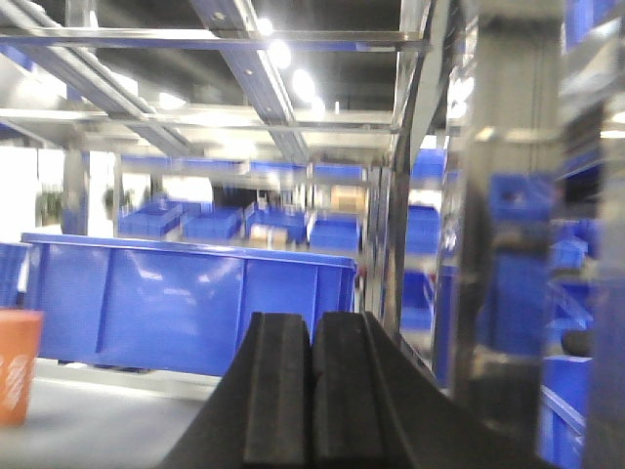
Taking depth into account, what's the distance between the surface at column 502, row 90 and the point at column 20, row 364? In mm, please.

401 mm.

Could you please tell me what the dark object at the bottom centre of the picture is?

It appears to be the black gripper of the robot or hand-held device.

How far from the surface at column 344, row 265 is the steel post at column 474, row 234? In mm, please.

409 mm.

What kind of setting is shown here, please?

A workspace with metal shelving

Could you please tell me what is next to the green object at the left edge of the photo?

The object at the left edge is orange, not green.

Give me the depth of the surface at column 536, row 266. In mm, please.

234 mm.

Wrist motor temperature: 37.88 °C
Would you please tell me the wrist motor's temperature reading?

The wrist motor's temperature reading is 37.88 °C.

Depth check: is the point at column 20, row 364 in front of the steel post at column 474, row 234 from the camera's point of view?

No.

